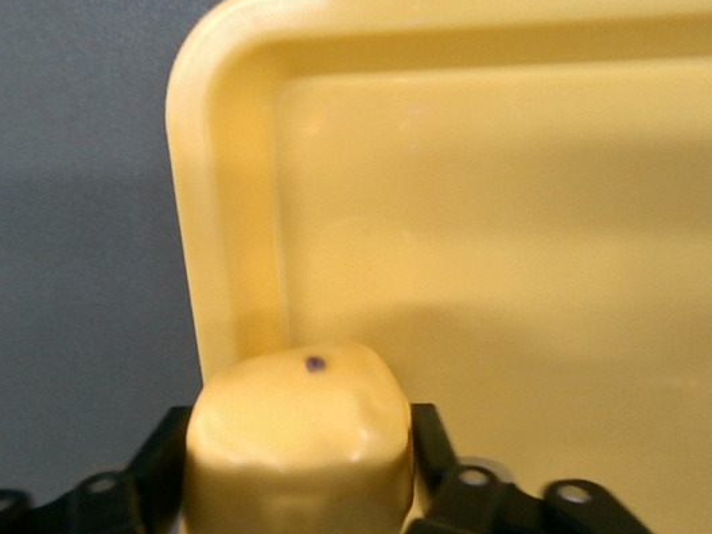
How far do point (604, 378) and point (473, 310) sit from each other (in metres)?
0.054

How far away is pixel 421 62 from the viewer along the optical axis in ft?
0.516

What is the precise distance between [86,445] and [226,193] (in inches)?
6.15

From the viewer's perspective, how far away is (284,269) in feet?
0.618

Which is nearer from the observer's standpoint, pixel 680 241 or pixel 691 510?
pixel 680 241

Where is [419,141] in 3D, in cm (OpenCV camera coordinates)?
(2.1, -4.1, 17.0)

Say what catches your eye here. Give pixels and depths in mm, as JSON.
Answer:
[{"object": "potato", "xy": [299, 463], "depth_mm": 124}]

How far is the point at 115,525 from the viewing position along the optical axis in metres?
0.093

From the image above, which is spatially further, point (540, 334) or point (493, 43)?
point (540, 334)

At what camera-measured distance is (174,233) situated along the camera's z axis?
0.196 metres

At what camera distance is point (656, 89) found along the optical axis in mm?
157

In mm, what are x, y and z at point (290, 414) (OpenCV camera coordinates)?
(-17, 37, 131)

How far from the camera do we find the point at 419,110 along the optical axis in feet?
0.548

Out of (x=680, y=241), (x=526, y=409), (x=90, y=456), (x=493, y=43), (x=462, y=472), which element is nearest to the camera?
(x=462, y=472)

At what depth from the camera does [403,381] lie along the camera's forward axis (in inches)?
7.83

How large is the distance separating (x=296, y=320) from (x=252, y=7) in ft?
0.351

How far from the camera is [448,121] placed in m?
0.167

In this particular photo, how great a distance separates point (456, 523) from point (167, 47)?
0.166 metres
